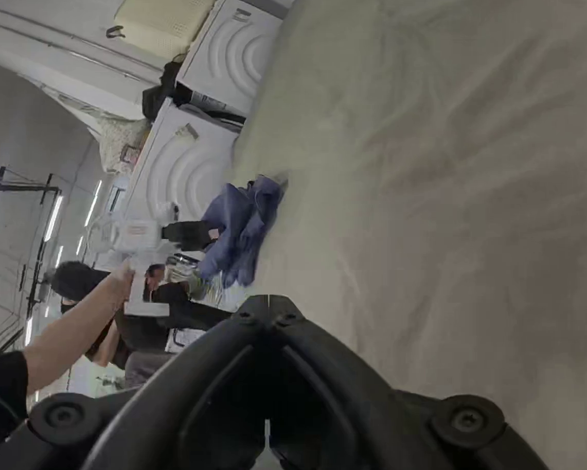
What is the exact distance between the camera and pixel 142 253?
0.518 metres

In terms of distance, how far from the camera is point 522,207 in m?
0.110

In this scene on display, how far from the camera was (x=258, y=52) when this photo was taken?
114.3 cm

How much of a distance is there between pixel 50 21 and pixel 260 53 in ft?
6.250

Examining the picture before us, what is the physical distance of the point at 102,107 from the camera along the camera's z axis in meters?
2.036

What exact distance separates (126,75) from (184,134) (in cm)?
119.0

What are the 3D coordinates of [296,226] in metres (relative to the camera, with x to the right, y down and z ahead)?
(0.003, -0.009, 0.346)

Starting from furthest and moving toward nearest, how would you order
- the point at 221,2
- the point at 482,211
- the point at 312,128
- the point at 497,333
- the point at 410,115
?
the point at 221,2 > the point at 312,128 > the point at 410,115 > the point at 482,211 > the point at 497,333

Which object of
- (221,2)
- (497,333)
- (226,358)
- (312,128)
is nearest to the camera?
(226,358)

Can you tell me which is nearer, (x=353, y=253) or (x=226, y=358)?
(x=226, y=358)

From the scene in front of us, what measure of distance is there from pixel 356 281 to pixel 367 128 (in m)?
0.136

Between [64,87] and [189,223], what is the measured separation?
2410 millimetres

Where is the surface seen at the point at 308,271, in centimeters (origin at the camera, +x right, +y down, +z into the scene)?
(1.5, 3.6, 28.8)

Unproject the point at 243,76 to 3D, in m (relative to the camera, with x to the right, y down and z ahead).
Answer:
(-0.218, -0.687, 1.133)

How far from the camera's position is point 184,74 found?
1035 millimetres

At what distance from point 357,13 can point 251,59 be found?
3.199 feet

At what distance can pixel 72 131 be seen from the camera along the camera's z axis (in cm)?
479.1

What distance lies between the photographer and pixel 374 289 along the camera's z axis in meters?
0.194

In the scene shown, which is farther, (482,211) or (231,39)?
(231,39)

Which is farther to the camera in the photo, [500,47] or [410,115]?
[410,115]

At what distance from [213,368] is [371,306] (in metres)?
0.142

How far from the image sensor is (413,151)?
189 millimetres

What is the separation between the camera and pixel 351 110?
285 mm
